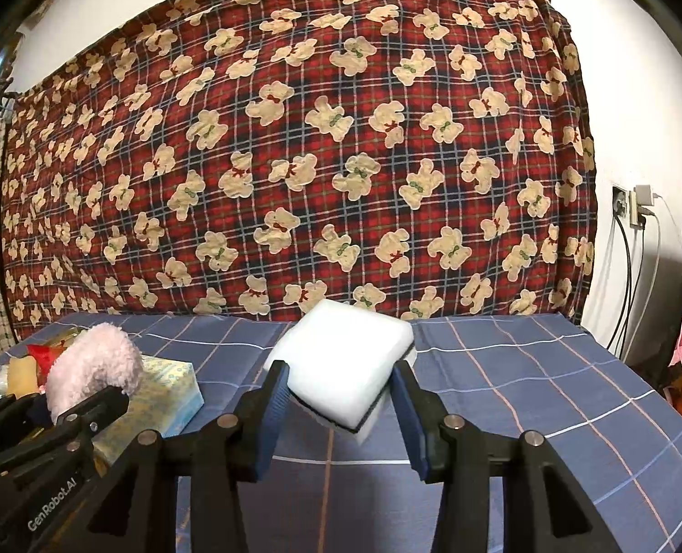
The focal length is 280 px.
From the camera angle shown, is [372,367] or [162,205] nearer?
[372,367]

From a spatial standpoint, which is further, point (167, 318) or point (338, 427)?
point (167, 318)

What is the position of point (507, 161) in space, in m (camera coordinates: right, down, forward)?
(0.278, -0.197, 0.380)

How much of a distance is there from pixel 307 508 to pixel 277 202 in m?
0.393

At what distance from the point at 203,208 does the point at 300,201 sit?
0.536 feet

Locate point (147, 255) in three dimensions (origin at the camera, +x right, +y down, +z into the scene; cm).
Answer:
(-35.7, -4.4, 42.7)

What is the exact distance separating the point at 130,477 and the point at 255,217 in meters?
0.411

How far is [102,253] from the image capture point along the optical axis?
41.9cm

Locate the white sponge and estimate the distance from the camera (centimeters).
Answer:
[341,369], 10.9 centimeters

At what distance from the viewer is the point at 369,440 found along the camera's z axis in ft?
0.676

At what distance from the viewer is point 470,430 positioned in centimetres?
6.6

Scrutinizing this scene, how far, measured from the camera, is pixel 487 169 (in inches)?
15.45

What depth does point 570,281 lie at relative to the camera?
41.0 centimetres

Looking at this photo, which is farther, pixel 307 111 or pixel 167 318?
pixel 167 318

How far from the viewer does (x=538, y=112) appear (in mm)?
364

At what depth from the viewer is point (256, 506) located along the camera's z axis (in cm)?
13.6

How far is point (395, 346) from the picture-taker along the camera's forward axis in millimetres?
113

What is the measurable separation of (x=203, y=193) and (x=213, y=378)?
288mm

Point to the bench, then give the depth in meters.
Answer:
[517,391], 0.249 meters
